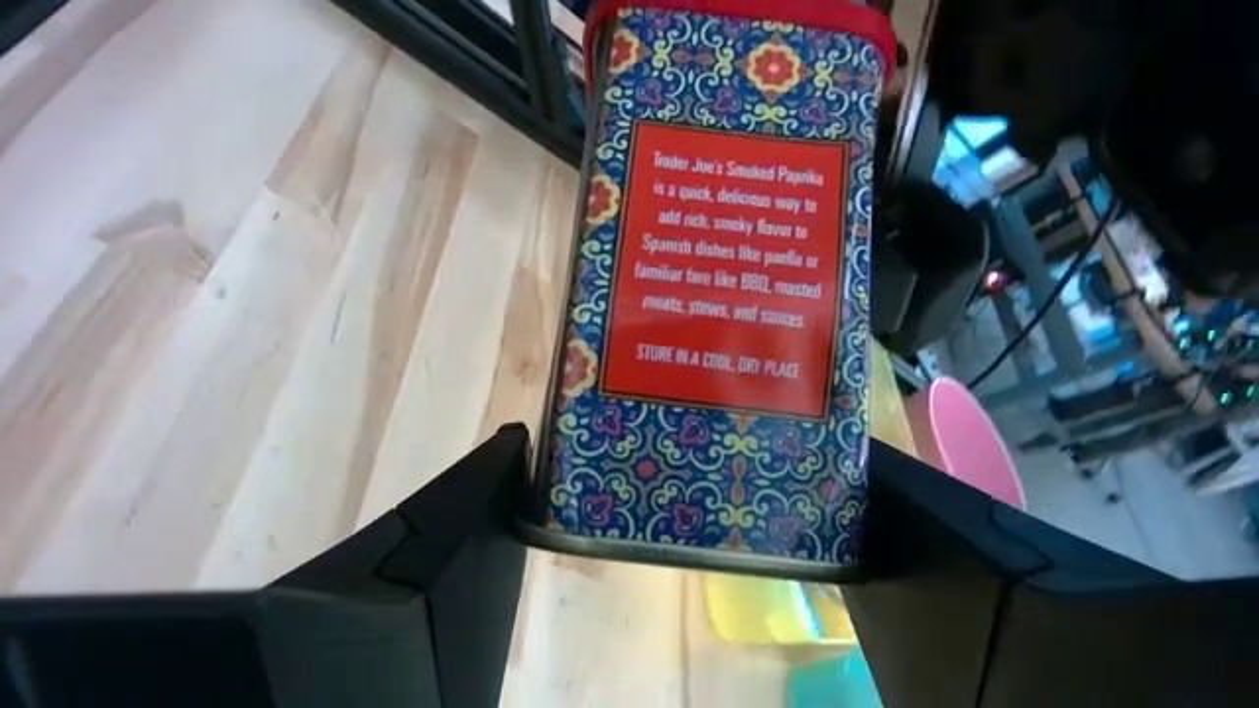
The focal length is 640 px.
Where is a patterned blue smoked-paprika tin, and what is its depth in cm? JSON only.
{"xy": [701, 465], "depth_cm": 7.7}
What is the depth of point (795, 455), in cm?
7.8
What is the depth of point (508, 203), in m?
0.402
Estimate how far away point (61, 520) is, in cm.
20.2
